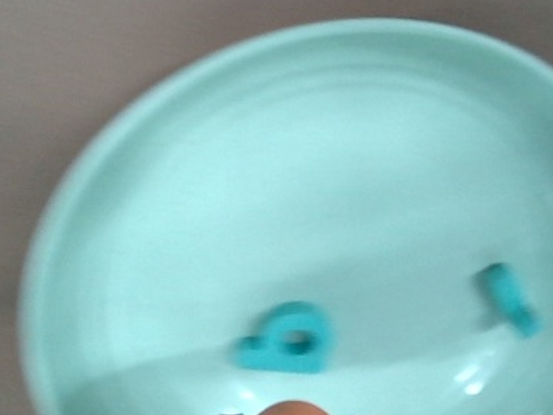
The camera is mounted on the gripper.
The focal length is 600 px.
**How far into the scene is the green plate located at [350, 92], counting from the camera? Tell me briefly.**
Depth: 17.6 centimeters.

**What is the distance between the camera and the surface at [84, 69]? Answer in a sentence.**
It's 17.7 centimeters away.

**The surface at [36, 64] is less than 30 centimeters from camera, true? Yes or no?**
yes

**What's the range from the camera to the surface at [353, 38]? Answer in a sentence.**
I'd say 15.8 centimeters.

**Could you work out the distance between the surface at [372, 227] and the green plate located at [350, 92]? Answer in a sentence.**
The distance is about 4.5 centimeters.

